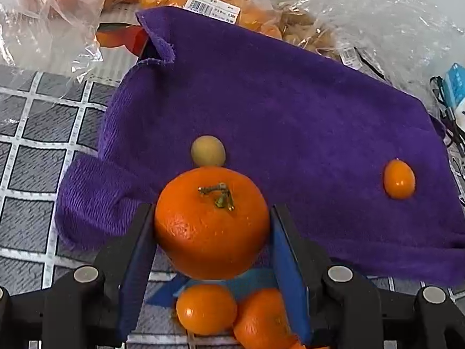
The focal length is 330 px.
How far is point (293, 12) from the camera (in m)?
0.372
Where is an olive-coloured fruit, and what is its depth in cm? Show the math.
Pixel: (208, 151)
Opposite edges: (190, 151), (224, 150)
Apparent size = √((224 - 190)² + (151 - 150)²) = 34 px
Actual size ≈ 2.3 cm
Depth = focal length · actual size / apparent size = 330 · 2.3 / 34 = 22.3 cm
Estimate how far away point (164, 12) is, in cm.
27.9
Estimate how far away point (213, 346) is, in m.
0.158
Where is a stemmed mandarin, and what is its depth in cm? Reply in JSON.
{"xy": [211, 222], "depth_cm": 10.2}
